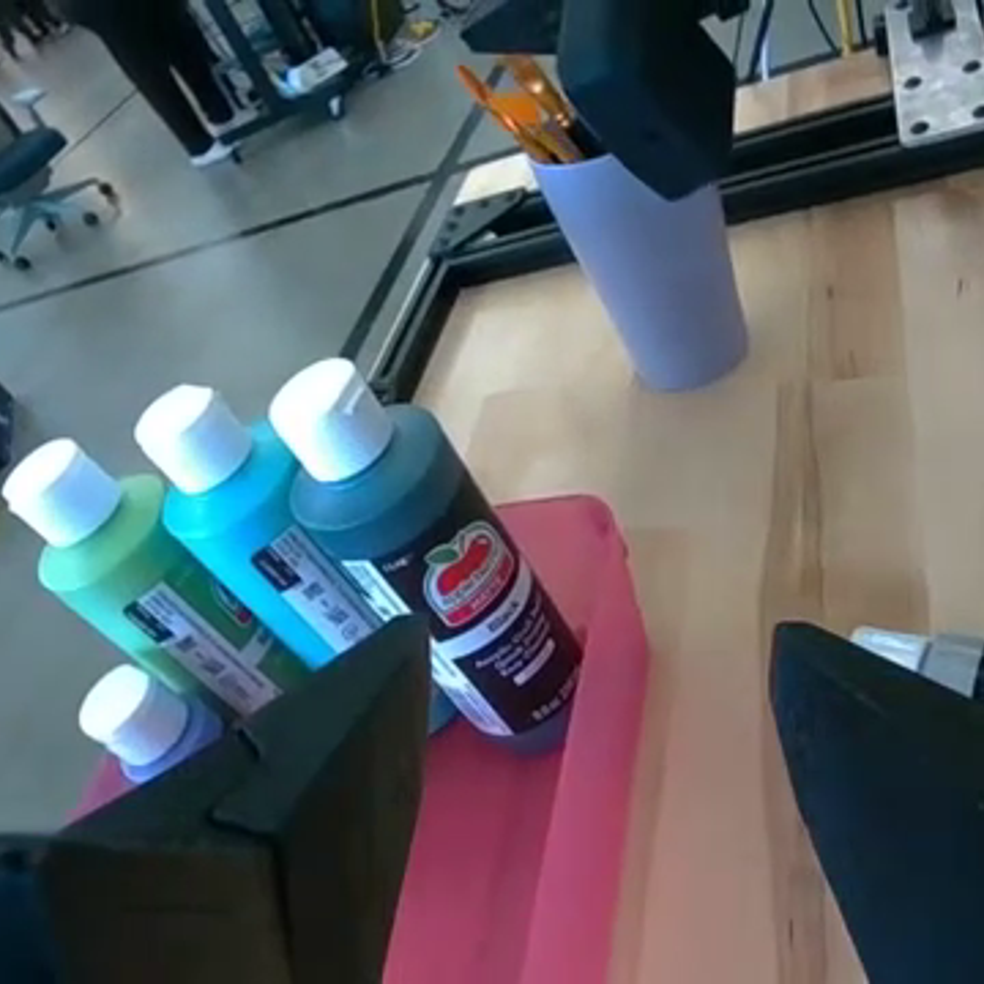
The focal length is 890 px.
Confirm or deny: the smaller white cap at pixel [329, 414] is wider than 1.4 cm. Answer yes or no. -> yes
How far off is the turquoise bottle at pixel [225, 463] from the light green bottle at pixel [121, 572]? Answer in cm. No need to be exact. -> 5
